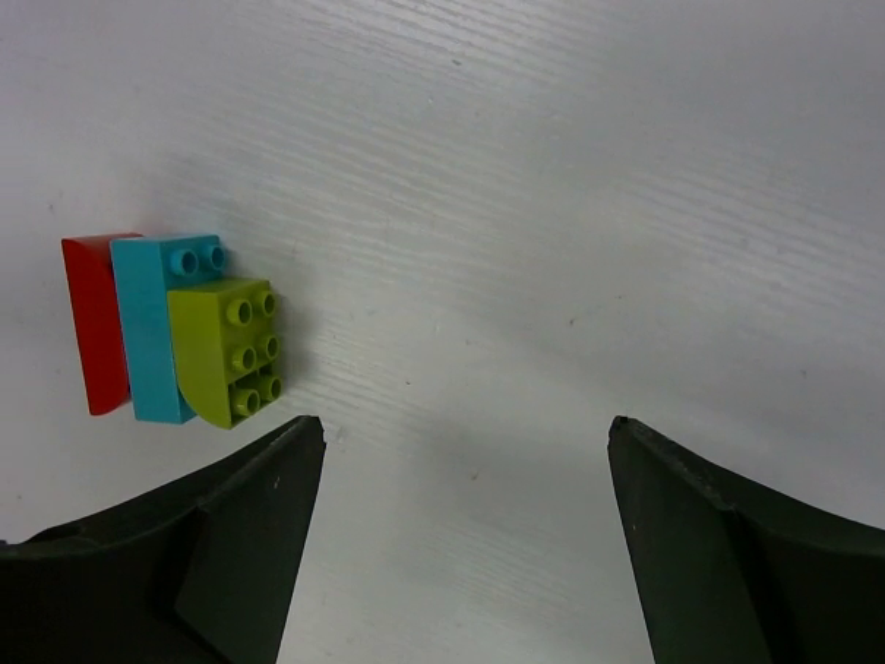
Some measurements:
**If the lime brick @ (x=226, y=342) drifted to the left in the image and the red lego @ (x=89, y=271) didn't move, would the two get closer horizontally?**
yes

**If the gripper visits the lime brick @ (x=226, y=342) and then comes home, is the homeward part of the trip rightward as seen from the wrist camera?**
yes

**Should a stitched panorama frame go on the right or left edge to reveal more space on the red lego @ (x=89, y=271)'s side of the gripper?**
left

